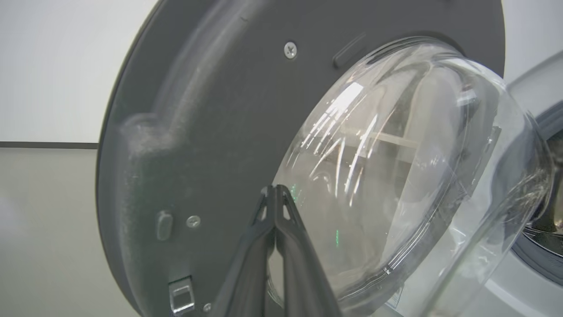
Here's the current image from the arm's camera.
The surface at (495, 294) has a depth from the camera of 0.368 meters.
The surface at (501, 302) appears at a camera distance of 0.363 meters.
The camera's distance to the surface at (507, 299) comes out to 0.357 meters.
The surface at (513, 80) has a depth from the camera of 0.281 meters.
Along the camera's viewing axis, the surface at (515, 74) is 0.276 meters out.
The distance separating the surface at (507, 299) and the surface at (501, 302) is roughly 0.012 meters.
From where the picture was taken, the surface at (513, 300) is about 0.352 meters away.
